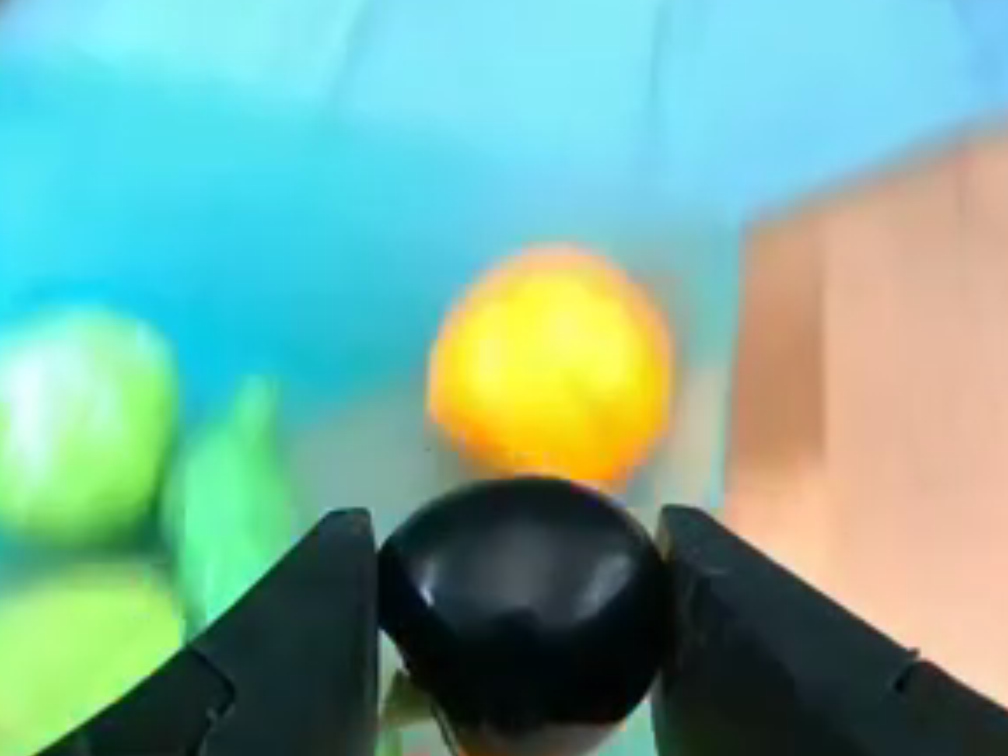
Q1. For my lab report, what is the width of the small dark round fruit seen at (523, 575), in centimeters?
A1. 2.2 cm

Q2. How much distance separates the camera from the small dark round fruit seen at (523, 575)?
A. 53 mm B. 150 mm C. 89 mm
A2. C

